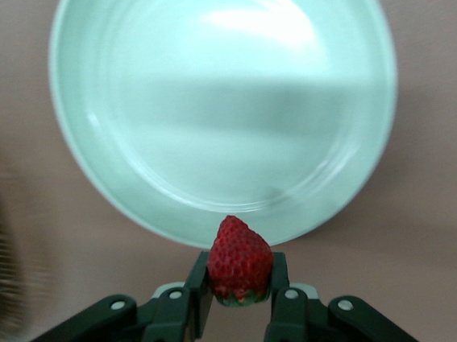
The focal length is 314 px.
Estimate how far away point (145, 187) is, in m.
0.214
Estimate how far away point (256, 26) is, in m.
0.185
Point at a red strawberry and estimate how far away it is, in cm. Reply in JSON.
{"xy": [239, 257], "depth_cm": 13.3}
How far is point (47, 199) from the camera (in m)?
0.243
